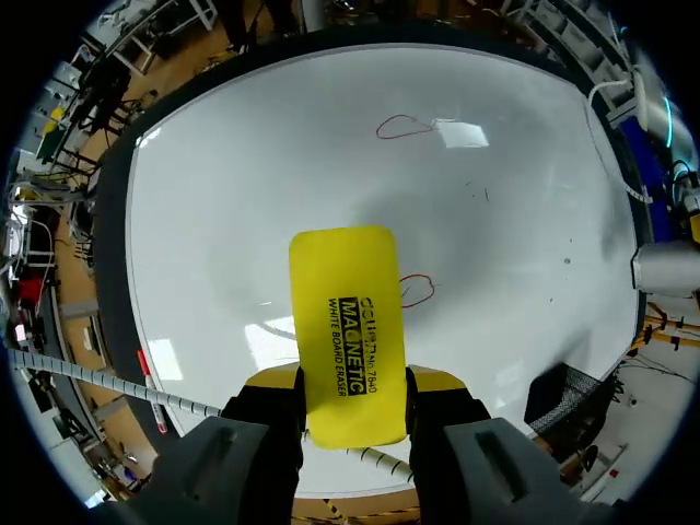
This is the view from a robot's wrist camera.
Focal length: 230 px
**Measure the straight-line distance from the spot at pixel x=359, y=303 to the spot at pixel x=380, y=94.
1: 107 mm
2: 228 mm
3: 484 mm
4: 1028 mm**
2

**distance from camera to the spot at pixel x=299, y=114?
1: 200 mm
2: 100 mm**
1

**How far from the camera would you say the spot at pixel x=380, y=94 is?
1: 131 mm
2: 198 mm**
2

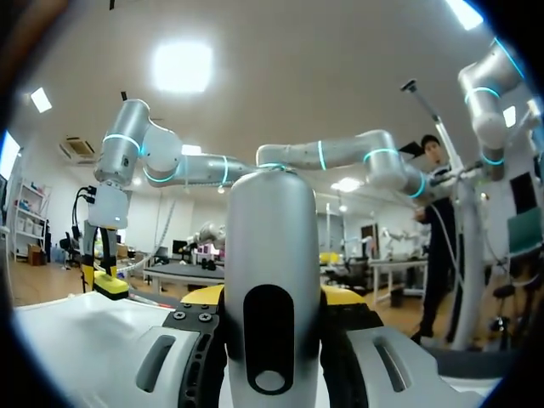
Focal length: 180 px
**Measure the straight-line distance from the spot at pixel x=176, y=115 to the spot at pixel x=388, y=308.
1: 4196 mm
2: 15287 mm
3: 2198 mm
4: 8009 mm**
1

**distance from camera to the spot at pixel x=193, y=127?
1: 4827 mm
2: 505 mm
3: 2274 mm
4: 1071 mm**
3

**How far from the camera would you say the spot at pixel x=399, y=231 is?
1: 3221 mm
2: 1492 mm**
1

